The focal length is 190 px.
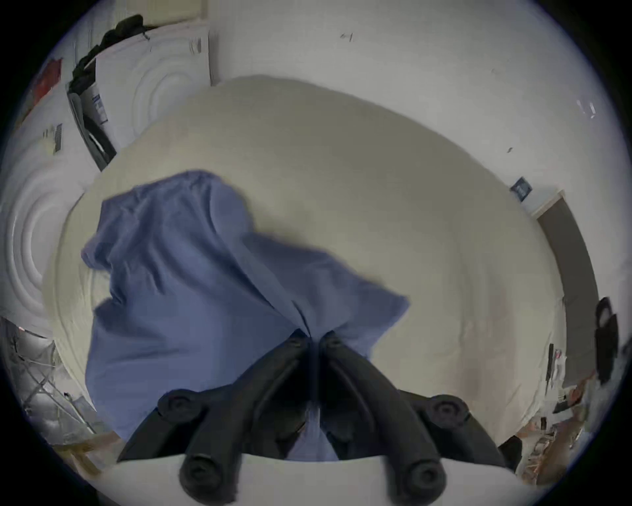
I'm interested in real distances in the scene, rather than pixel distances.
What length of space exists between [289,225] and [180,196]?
17.3cm

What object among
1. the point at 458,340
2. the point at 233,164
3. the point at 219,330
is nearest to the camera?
the point at 219,330

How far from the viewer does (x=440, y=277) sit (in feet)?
0.786

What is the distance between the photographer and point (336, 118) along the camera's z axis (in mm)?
412

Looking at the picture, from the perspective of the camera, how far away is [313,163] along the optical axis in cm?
29.3

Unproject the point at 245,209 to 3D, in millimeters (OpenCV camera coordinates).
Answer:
(-93, -58, 228)

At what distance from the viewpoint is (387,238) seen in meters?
0.250

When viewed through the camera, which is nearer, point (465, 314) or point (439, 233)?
point (465, 314)

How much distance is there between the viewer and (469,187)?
1.363 ft

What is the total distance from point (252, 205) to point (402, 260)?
0.705 feet

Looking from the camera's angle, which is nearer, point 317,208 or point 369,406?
point 369,406

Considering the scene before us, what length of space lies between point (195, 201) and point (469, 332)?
44.9 centimetres

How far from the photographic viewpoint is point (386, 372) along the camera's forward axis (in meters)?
0.171

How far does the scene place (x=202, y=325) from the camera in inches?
6.58

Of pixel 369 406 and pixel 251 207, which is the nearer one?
pixel 369 406

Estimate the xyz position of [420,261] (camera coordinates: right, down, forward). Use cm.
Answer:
(15.1, 1.1, 24.4)

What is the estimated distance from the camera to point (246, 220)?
0.221 meters

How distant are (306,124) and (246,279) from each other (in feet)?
1.207

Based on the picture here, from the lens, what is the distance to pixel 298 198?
0.824 feet

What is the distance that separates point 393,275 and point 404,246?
0.170 ft

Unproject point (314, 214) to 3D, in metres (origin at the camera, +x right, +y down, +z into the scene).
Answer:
(-0.002, -0.052, 0.243)

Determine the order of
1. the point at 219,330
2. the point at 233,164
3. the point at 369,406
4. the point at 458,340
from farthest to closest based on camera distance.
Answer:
the point at 233,164, the point at 458,340, the point at 219,330, the point at 369,406

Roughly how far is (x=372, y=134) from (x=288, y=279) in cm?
43.0
